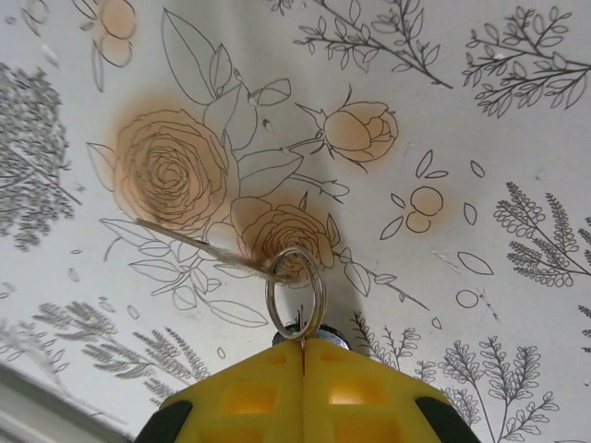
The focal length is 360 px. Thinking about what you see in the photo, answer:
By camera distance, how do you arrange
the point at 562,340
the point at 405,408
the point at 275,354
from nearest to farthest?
the point at 405,408 → the point at 275,354 → the point at 562,340

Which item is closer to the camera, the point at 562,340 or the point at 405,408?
the point at 405,408

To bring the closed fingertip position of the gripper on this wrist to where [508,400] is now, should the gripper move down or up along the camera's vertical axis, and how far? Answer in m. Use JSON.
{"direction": "down", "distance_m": 0.021}

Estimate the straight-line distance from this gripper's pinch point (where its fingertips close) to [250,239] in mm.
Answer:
38

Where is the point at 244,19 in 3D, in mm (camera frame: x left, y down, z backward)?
(14, -52, -92)

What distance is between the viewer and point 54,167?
0.115 m

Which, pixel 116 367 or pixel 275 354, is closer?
pixel 275 354

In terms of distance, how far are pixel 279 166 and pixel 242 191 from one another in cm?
1.4

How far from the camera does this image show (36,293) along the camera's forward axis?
132 millimetres

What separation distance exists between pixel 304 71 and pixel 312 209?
0.037 meters

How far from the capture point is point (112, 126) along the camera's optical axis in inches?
4.21

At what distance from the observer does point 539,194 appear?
0.303 ft

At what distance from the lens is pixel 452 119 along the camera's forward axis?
0.091 m

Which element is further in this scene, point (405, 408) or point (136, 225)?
point (136, 225)

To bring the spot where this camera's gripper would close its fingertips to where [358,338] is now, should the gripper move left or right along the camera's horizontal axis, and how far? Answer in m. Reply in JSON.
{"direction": "right", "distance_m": 0.018}

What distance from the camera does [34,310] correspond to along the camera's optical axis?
135 millimetres

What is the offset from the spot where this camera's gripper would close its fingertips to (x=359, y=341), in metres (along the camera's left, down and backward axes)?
(-0.018, 0.003, -0.022)

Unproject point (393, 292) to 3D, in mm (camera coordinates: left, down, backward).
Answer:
(-29, 21, -108)

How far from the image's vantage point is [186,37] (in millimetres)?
95

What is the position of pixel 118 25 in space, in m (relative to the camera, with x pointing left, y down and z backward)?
(0.049, -0.054, -0.097)

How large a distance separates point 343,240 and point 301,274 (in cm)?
1.7

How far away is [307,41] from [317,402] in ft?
0.269

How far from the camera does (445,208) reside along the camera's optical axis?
98mm

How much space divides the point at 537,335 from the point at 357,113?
83 mm

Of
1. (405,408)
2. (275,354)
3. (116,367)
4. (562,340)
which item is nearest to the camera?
(405,408)

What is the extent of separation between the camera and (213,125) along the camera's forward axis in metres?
0.102

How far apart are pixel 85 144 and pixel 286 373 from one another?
0.301 ft
